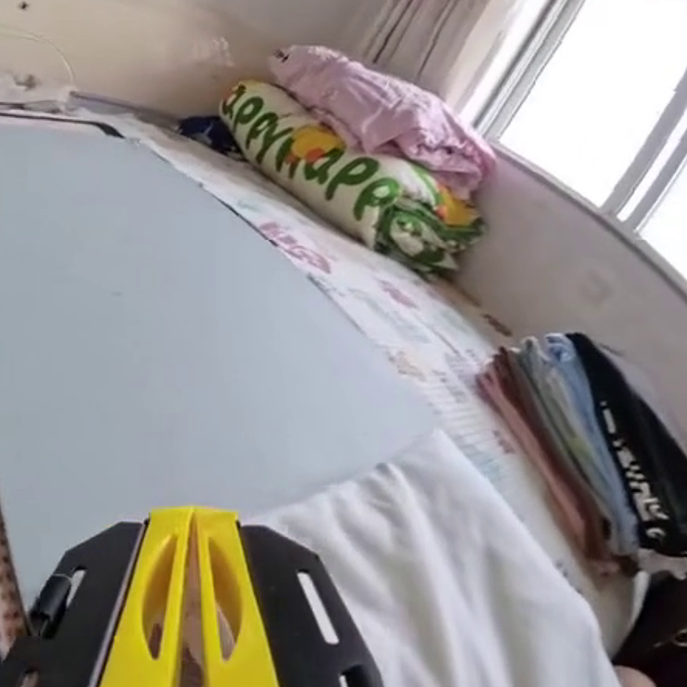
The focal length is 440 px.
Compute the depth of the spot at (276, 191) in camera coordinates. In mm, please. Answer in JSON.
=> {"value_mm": 1850}
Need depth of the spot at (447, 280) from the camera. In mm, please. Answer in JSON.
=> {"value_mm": 2219}
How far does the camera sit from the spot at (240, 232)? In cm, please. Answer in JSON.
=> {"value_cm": 89.9}
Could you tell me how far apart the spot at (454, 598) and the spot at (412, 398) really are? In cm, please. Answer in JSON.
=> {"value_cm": 34.1}
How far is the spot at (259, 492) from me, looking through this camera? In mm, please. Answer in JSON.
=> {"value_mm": 323}
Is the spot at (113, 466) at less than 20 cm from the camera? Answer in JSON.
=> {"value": false}
